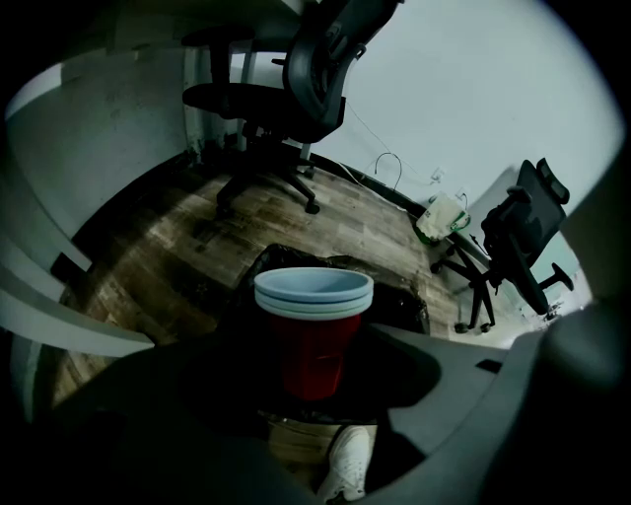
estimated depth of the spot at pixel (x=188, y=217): 50.7 centimeters
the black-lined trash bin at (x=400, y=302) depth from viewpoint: 20.4 centimeters
